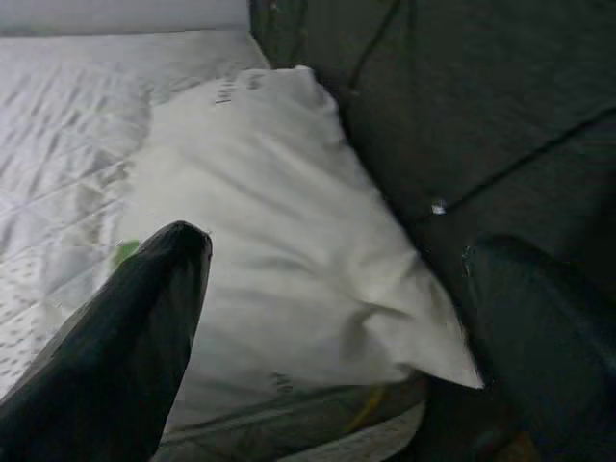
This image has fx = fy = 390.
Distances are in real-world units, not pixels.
Prompt: Please estimate how far the point at (346,204) lies from the point at (592,124). No need to be exact. Say it as you would aloud.
Response: twenty-two centimetres

Prompt: What's the depth of the point at (592,124) in this frame? No need to be exact. Say it as you would aloud.
Response: twenty-three centimetres

Prompt: Need depth of the point at (217,114) from the camera. No need to be exact. Say it as you would aloud.
Response: fifty-three centimetres

Prompt: Please report the distance between the lens and the point at (579,89). No need to be exact. Say it as you would aloud.
Response: twenty-three centimetres

Prompt: Is the point at (44,324) or the point at (271,30) the nearer one?
Response: the point at (44,324)

Prompt: Which is more close to camera, the point at (326,337) or the point at (346,204)?
Response: the point at (326,337)

Prompt: Give the 3D distance separating the point at (579,89) and the point at (271,30). No need to be exact. Say it as you would aloud.
Response: ninety-three centimetres

